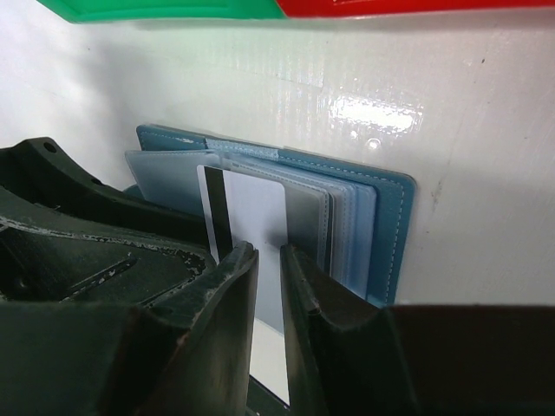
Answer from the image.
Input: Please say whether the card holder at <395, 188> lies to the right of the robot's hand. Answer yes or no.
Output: yes
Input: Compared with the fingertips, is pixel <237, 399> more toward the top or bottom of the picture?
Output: bottom
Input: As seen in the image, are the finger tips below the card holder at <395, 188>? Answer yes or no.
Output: yes
